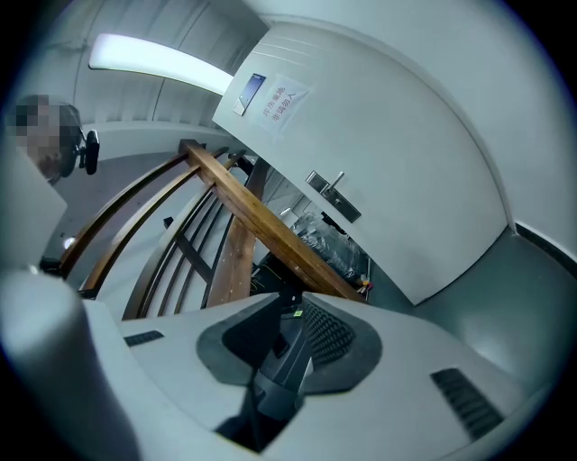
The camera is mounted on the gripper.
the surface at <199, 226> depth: 216.3 cm
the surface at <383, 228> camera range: 64.5 cm
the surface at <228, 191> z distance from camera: 91.6 cm
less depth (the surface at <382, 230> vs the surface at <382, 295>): the surface at <382, 230>
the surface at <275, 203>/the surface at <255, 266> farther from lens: the surface at <275, 203>
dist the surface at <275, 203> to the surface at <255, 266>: 315.9 cm
